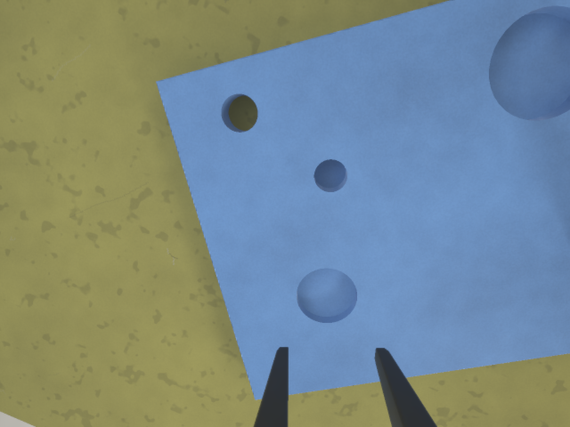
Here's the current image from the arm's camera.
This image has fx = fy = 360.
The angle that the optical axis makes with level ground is 74°.
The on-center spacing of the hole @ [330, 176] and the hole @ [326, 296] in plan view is 2 inches.
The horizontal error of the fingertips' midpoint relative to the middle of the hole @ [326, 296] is 1 inch.
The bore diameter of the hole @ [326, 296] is 1 inch.
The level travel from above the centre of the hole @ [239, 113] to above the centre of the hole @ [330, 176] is 2 inches.
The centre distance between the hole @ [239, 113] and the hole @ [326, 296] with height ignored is 3 inches.
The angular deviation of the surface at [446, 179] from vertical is 90°.
